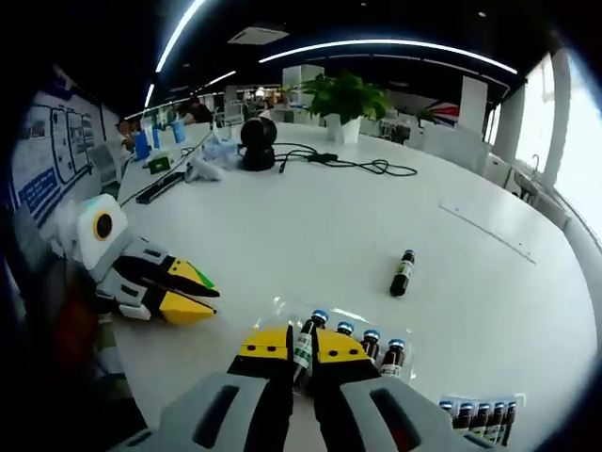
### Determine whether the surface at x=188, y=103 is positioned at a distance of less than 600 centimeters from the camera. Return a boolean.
true

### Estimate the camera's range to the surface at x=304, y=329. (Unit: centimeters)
roughly 15.1 centimeters

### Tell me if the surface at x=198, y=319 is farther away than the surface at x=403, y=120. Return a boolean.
false

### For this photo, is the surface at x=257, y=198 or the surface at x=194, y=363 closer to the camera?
the surface at x=194, y=363

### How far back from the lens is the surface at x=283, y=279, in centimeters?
roughly 21.8 centimeters

